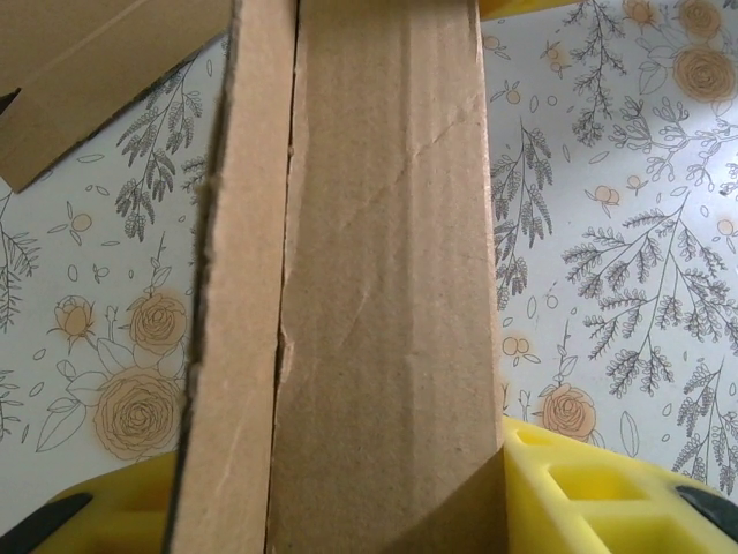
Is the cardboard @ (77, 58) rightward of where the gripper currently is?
No
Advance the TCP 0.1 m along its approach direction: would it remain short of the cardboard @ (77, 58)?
Yes
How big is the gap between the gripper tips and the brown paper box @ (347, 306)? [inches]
Approx. 1.4 in
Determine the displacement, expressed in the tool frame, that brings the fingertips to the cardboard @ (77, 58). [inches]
Left 6.1 in, up 2.9 in, forward 7.3 in
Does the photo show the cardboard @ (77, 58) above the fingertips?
Yes
